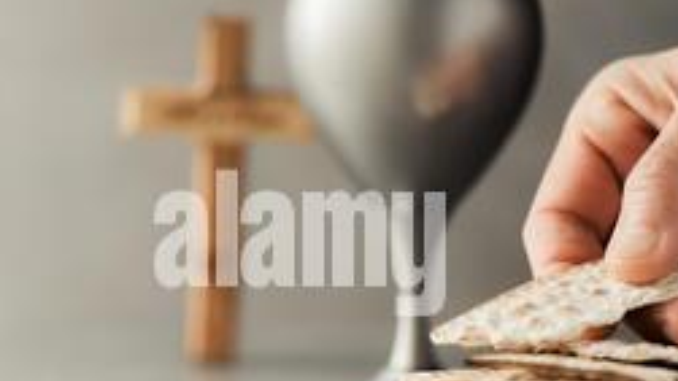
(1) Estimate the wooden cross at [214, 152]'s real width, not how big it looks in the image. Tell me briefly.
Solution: I'd put it at 8.1 cm.
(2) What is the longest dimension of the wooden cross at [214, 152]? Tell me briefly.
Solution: around 15.3 cm
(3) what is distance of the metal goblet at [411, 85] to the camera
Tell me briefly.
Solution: The metal goblet at [411, 85] sits about 108.7 cm away.
